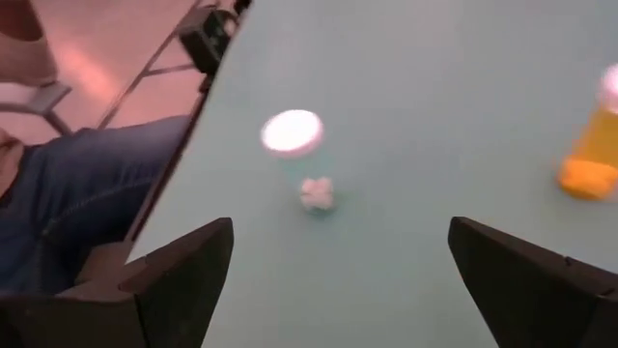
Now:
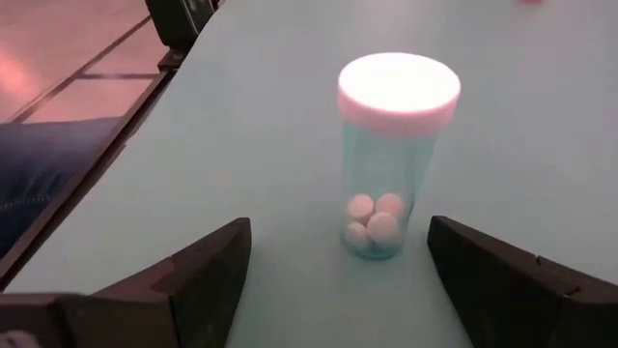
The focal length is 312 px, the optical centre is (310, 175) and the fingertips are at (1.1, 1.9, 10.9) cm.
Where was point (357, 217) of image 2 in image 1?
[307, 191]
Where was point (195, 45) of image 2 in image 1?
[219, 73]
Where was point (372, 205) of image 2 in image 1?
[315, 183]
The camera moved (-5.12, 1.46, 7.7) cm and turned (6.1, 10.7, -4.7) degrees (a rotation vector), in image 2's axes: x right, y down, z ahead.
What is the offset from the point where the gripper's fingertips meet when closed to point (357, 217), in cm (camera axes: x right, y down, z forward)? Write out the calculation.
Same point in image 1: (307, 191)
Lens distortion: small
Corrected for the turn = (307, 191) rotated by (-6.1, -10.7, 4.7) degrees = (245, 223)
Parallax in x = 245 − 357 = -112 px
Pixels from centre = 245 − 310 = -65 px
Depth = (focal length × move right − pixels from centre × move ahead) / parallax = (312 × (-5.12) − (-65) × 7.7) / (-112) = (-1597.44 − (-500.5)) / (-112) = -1096.94 / (-112) = 9.8 cm
Right of the camera = (x − centre x) × depth / focal length = (357 − 310) × 9.8 / 312 = 1.5 cm
Down from the camera = (y − centre y) × depth / focal length = (217 − 175) × 9.8 / 312 = 1.3 cm
From the fingertips = (right, down, depth) − fingertips = (1.5, 1.3, 9.8) − (1.1, 1.9, 10.9) = (0.4, -0.6, -1.1) cm
Between the fingers? yes
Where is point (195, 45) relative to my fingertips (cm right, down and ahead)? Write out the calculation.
Same point in image 1: (219, 73)
Lens distortion: small
Corrected for the turn = (219, 73) rotated by (-6.1, -10.7, 4.7) degrees = (163, 93)
Parallax in y = 93 − 45 = 48 px
Pixels from centre = 93 − 175 = -82 px
Depth = (focal length × move down − pixels from centre × move ahead) / parallax = (312 × 1.46 − (-82) × 7.7) / 48 = (455.52 − (-631.4)) / 48 = 1086.92 / 48 = 22.6 cm
Right of the camera = (x − centre x) × depth / focal length = (195 − 310) × 22.6 / 312 = -8.3 cm
Down from the camera = (y − centre y) × depth / focal length = (45 − 175) × 22.6 / 312 = -9.4 cm
From the fingertips = (right, down, depth) − fingertips = (-8.3, -9.4, 22.6) − (1.1, 1.9, 10.9) = (-9.4, -11.3, 11.7) cm
Between the fingers? no
